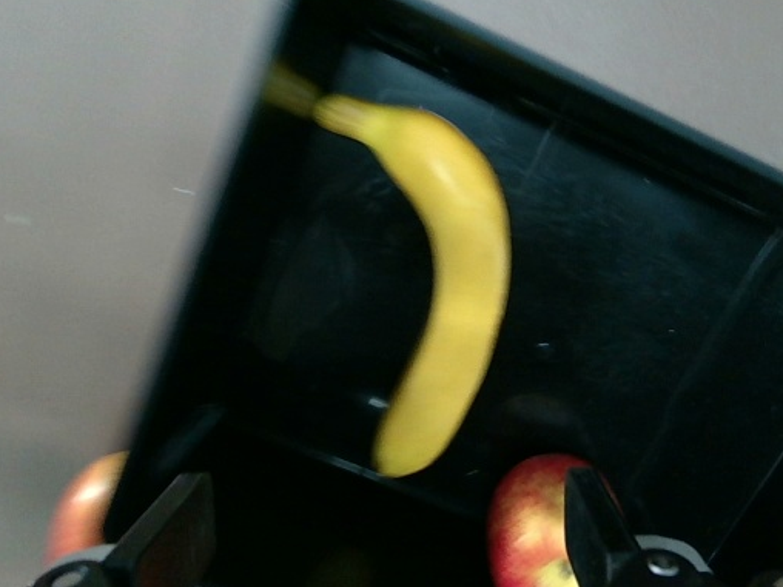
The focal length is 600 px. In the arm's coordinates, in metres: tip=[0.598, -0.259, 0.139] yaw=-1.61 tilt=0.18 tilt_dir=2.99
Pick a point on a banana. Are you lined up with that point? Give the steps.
Banana: at (450, 298)
Where the gripper would land: (416, 297)
Error right in the image ≈ 0.018 m
Error up in the image ≈ 0.012 m
Image right, in the arm's axes = (cos(yaw), sin(yaw)) = (cos(-1.61), sin(-1.61)) = (-0.039, -0.999)
Image up, in the arm's axes = (-sin(yaw), cos(yaw)) = (0.999, -0.039)
Move = error right * image right + error up * image up = 0.018 * (-0.039, -0.999) + 0.012 * (0.999, -0.039) = (0.011, -0.018) m
Target = tip + move = (0.598, -0.259) + (0.011, -0.018) = (0.609, -0.277) m
Distance to move = sqrt(0.011^2 + (-0.018)^2) = 0.021 m
Lined up (within 0.02 m)? 0.021 >= 0.02, so no
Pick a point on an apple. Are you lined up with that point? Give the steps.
Apple: at (527, 535)
Where the gripper would land: (416, 297)
Error right in the image ≈ 0.053 m
Error up in the image ≈ -0.100 m
Image right, in the arm's axes = (cos(yaw), sin(yaw)) = (cos(-1.61), sin(-1.61)) = (-0.039, -0.999)
Image up, in the arm's axes = (-sin(yaw), cos(yaw)) = (0.999, -0.039)
Move = error right * image right + error up * image up = 0.053 * (-0.039, -0.999) + (-0.100) * (0.999, -0.039) = (-0.102, -0.049) m
Target = tip + move = (0.598, -0.259) + (-0.102, -0.049) = (0.496, -0.308) m
Distance to move = sqrt((-0.102)^2 + (-0.049)^2) = 0.113 m
Lined up (within 0.02 m)? 0.113 >= 0.02, so no
